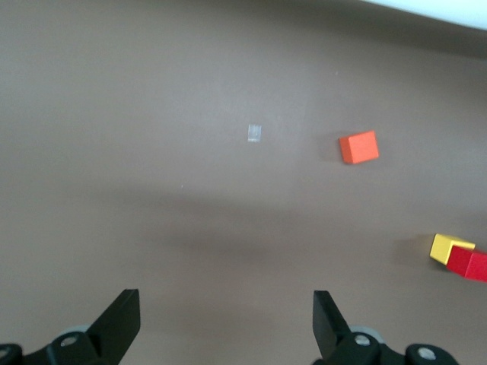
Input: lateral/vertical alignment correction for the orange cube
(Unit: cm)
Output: right by 21.4cm; up by 9.8cm
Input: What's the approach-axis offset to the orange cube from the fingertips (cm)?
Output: 37.5cm
